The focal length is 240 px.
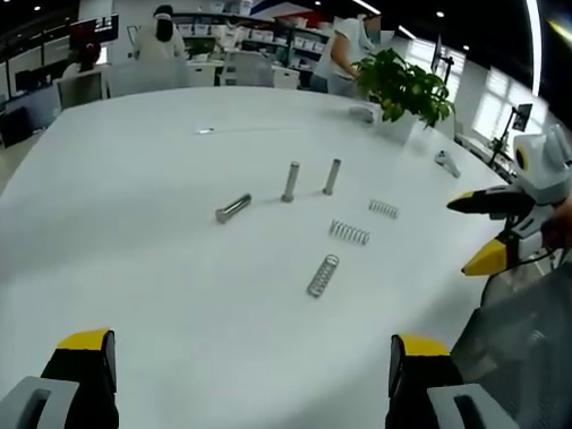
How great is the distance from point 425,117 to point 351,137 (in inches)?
13.96

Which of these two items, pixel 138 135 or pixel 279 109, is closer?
pixel 138 135

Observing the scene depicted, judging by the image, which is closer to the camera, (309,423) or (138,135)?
(309,423)

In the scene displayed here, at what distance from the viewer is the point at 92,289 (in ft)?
0.540

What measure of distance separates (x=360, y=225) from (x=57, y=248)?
40.3 cm

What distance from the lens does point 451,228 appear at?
15.57 inches

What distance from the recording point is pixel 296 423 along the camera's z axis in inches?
4.93

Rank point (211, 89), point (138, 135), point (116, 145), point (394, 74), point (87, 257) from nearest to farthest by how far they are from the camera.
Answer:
point (87, 257), point (116, 145), point (138, 135), point (394, 74), point (211, 89)

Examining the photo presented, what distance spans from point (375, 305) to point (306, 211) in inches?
6.22

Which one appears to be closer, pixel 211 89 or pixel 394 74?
pixel 394 74

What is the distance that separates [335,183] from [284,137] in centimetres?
20.8

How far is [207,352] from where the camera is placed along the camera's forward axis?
6.20 inches

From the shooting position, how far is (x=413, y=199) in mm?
444

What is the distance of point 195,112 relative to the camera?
0.611m

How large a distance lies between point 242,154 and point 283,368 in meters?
0.369

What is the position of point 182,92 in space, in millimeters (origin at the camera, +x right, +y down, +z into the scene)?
(-418, -526, 847)

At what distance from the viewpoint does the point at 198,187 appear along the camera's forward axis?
0.325 m

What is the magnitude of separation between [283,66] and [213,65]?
182.5 centimetres

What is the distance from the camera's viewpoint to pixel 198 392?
130 mm

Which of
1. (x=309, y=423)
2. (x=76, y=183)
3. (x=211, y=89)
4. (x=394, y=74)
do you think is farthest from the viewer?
(x=211, y=89)

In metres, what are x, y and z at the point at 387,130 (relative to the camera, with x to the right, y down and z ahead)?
(0.385, -0.311, 0.796)

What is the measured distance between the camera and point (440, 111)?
0.696 m

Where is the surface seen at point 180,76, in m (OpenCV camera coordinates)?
(-0.534, -0.750, 1.030)
